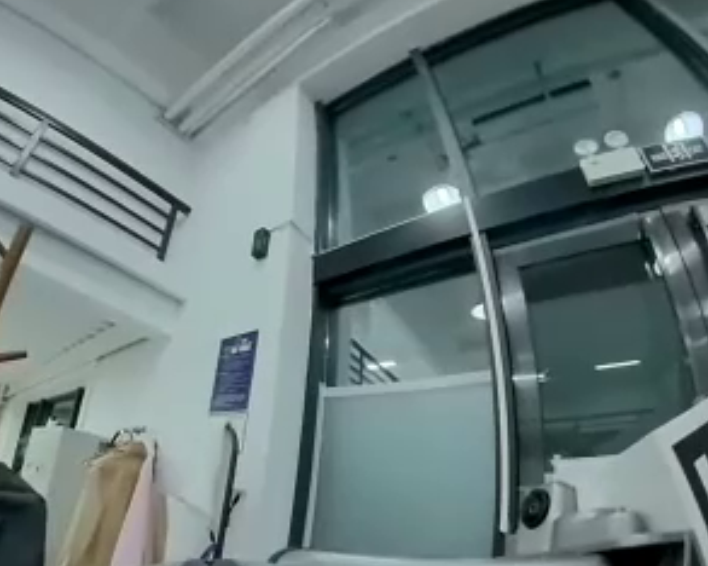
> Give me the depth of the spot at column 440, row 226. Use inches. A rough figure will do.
roughly 81 inches
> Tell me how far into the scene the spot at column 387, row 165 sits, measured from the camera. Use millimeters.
roughly 2751 millimeters
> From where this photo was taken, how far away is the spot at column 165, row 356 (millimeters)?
roughly 2283 millimeters
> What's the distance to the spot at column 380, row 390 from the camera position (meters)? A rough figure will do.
roughly 1.86 meters
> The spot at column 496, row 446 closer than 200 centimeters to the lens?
yes
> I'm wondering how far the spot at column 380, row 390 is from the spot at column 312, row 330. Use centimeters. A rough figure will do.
roughly 54 centimeters
